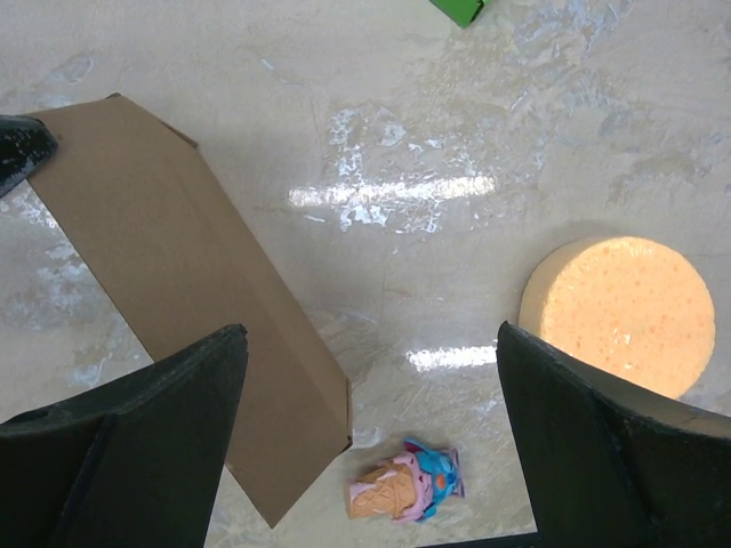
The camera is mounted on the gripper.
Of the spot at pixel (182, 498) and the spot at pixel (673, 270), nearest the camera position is the spot at pixel (182, 498).
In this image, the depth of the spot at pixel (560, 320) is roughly 10.1 inches.
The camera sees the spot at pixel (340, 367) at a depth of 11.4 inches.
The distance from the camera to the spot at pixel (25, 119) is 5.7 inches.
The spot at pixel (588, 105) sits 11.3 inches from the camera.
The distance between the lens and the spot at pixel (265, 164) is 11.0 inches.
